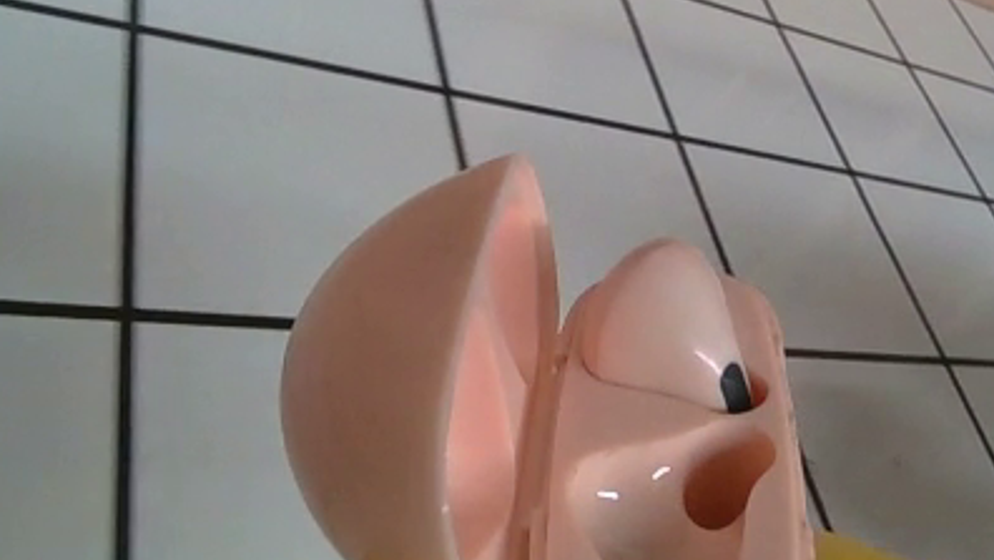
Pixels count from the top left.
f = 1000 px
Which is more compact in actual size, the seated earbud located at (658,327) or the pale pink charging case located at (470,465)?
the seated earbud
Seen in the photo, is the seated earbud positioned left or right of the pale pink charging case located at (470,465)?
right
